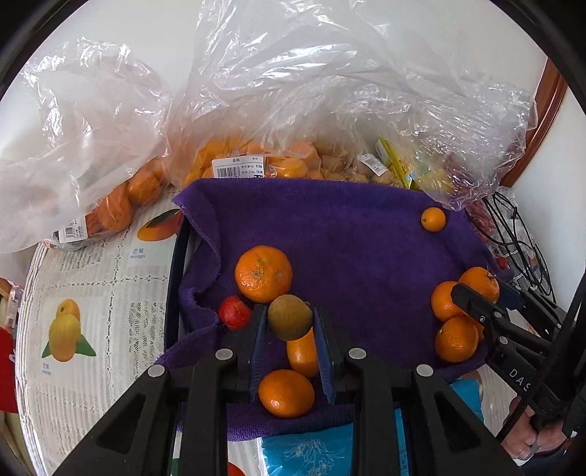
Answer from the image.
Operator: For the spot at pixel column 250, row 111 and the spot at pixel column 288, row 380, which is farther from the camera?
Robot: Looking at the spot at pixel column 250, row 111 and the spot at pixel column 288, row 380, the one further back is the spot at pixel column 250, row 111.
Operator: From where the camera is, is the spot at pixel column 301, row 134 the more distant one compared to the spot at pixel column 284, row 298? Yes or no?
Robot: Yes.
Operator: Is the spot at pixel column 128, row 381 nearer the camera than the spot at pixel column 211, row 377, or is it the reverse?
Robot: Of the spot at pixel column 128, row 381 and the spot at pixel column 211, row 377, the lower depth value goes to the spot at pixel column 211, row 377.
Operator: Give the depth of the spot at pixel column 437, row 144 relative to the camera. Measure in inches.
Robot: The spot at pixel column 437, row 144 has a depth from the camera of 6.3 in.
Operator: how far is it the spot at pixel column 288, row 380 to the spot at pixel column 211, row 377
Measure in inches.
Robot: The straight-line distance between the spot at pixel column 288, row 380 and the spot at pixel column 211, row 377 is 2.7 in.
